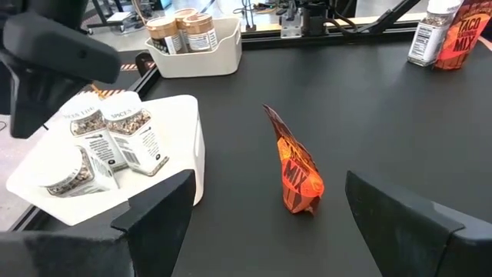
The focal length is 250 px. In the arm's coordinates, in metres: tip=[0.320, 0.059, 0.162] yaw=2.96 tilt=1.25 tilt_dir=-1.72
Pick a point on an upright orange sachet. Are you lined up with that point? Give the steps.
Upright orange sachet: at (296, 171)
Spot straight below the gripper: below the picture
Gap right in the picture ≈ 0.026 m
Gap up in the picture ≈ 0.108 m
Picture right, in the arm's axes = (cos(yaw), sin(yaw)) = (cos(2.96), sin(2.96)) = (-0.984, 0.181)
Picture up, in the arm's axes = (-sin(yaw), cos(yaw)) = (-0.181, -0.984)
Move = gap right × picture right + gap up × picture up = 0.026 × (-0.984, 0.181) + 0.108 × (-0.181, -0.984) = (-0.045, -0.102) m
Target = tip + move = (0.320, 0.059) + (-0.045, -0.102) = (0.275, -0.043) m
Distance to move = √((-0.045)² + (-0.102)²) = 0.111 m
Lined up (within 0.02 m)? 0.111 ≥ 0.02, so no
